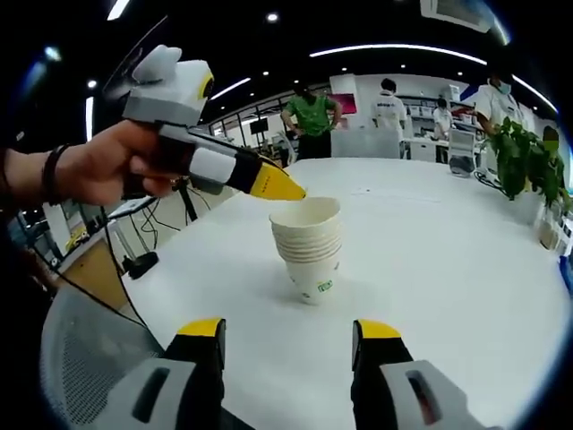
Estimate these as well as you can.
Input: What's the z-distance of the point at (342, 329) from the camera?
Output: approx. 190 mm
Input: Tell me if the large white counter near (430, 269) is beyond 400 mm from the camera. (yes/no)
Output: no
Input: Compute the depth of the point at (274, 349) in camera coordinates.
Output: approx. 181 mm
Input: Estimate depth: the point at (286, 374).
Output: approx. 153 mm
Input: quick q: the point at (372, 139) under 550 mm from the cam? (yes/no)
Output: no
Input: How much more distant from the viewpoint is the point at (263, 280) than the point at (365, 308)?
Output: approx. 82 mm
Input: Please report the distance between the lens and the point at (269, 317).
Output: approx. 225 mm
